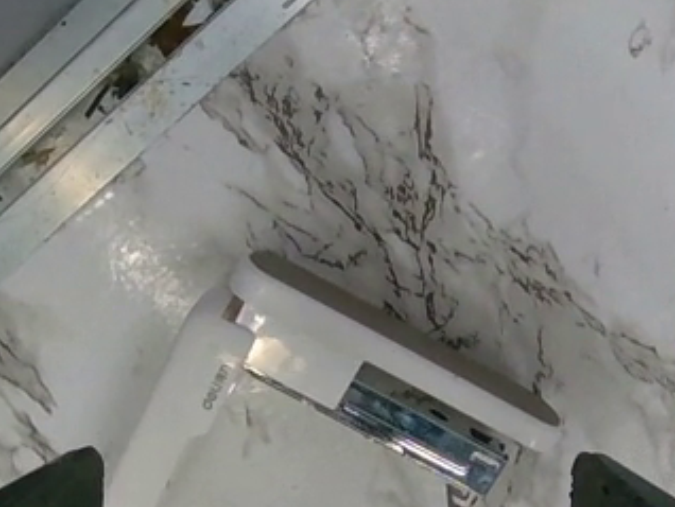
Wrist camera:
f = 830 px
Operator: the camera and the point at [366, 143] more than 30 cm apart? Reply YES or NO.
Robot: NO.
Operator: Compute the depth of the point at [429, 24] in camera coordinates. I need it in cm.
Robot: Maybe 24.3 cm.
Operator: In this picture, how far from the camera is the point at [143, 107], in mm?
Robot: It's roughly 262 mm from the lens.
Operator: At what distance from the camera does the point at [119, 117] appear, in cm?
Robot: Somewhere near 26.5 cm.
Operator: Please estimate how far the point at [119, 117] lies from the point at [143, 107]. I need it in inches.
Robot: I get 0.3 in.
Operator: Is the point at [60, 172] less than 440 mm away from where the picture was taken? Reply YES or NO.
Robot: YES.
